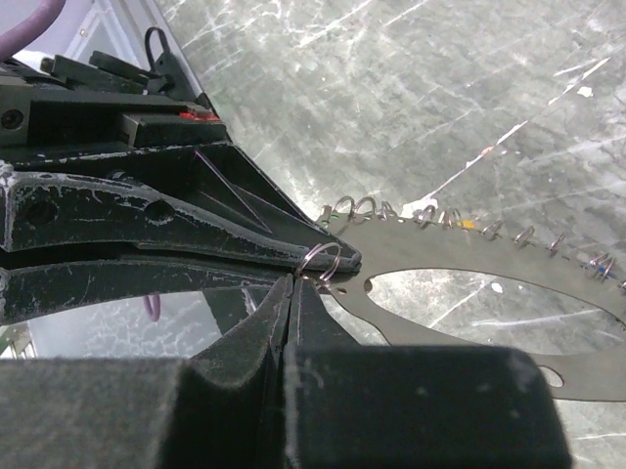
**Question:** Which one is deeper in the image, the surface at x=299, y=233 or the surface at x=569, y=79?
**Answer:** the surface at x=569, y=79

**Question:** How distant is the surface at x=569, y=79 from the surface at x=35, y=235? A rough figure will do.
**Answer:** 31 cm

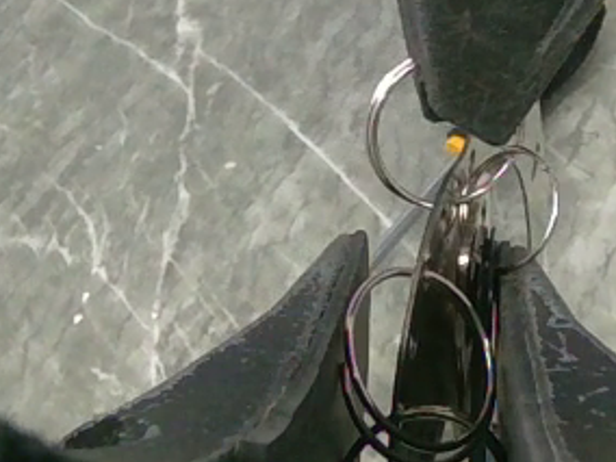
**Question:** Which one is deeper in the image, the surface at x=16, y=187 or the surface at x=556, y=257?
**Answer:** the surface at x=16, y=187

**Question:** How distant is the surface at x=387, y=157 from the surface at x=16, y=187? A rough figure will do.
**Answer:** 19 cm

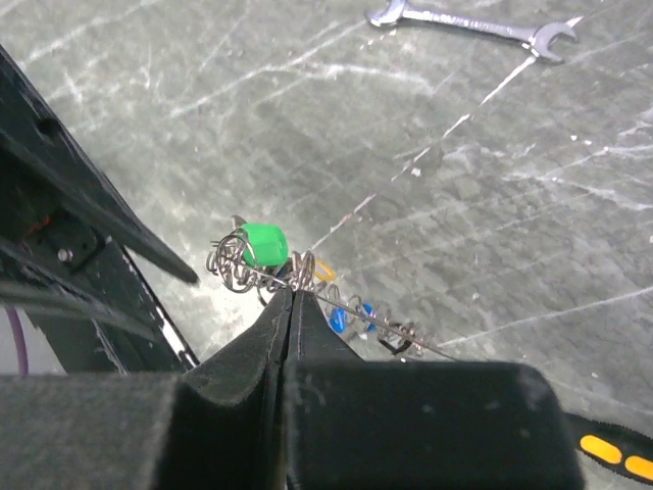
**Question:** Which one is deeper in the image, the surface at x=35, y=108 or the surface at x=479, y=97?
**Answer:** the surface at x=479, y=97

**Question:** How distant is the surface at x=526, y=211 from the surface at x=382, y=85? A rough figure will do.
**Answer:** 16 cm

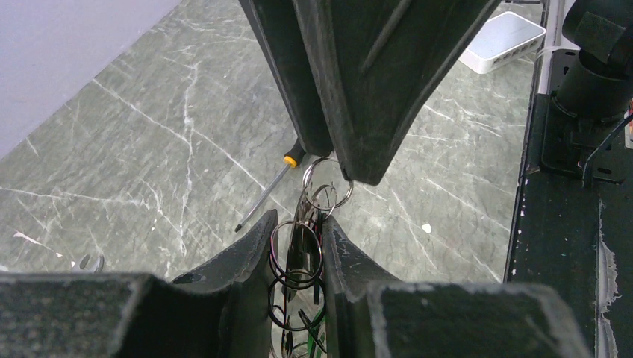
**Question:** Which one is deeper in the image, the surface at x=580, y=286 or the surface at x=461, y=182?
**Answer:** the surface at x=461, y=182

**Question:** How distant is the surface at x=131, y=118 from the surface at x=461, y=182? A rough figure will do.
**Answer:** 48 cm

